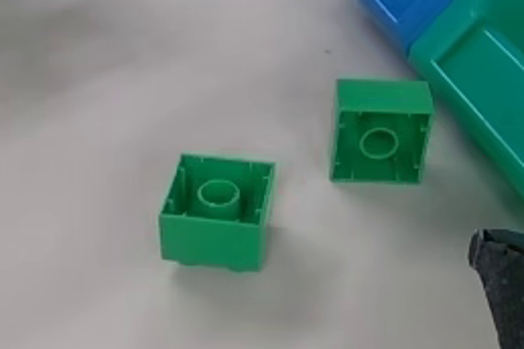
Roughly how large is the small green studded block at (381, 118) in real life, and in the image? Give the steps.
Real span ≈ 3.6 cm
Endpoints: (380, 180), (383, 81)
Span in the image = √((383 - 380)² + (180 - 81)²) = 99 px
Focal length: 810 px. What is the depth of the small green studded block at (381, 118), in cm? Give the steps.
Distance = focal length × real span / span in the image = 810 × 3.6 / 99 = 29.5 cm
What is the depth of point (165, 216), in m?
0.255
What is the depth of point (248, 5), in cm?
40.4
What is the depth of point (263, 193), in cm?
26.8
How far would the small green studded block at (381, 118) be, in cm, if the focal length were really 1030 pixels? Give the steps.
Distance = focal length × real span / span in the image = 1030 × 3.6 / 99 = 37.5 cm
